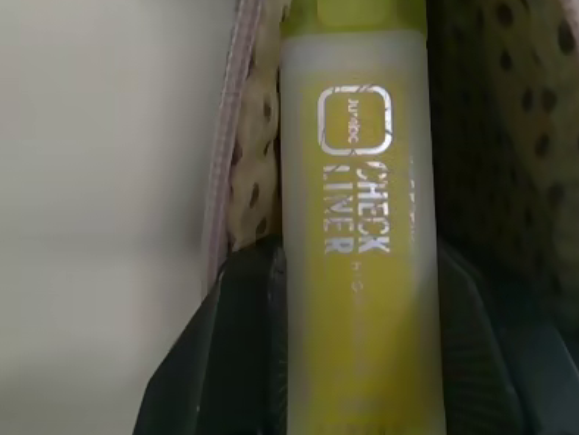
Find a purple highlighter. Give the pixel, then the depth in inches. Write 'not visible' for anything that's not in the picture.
not visible
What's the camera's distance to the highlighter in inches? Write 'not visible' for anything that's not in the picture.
3.4
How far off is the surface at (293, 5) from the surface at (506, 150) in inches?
1.6
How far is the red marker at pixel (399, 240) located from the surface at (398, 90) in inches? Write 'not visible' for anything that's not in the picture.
not visible
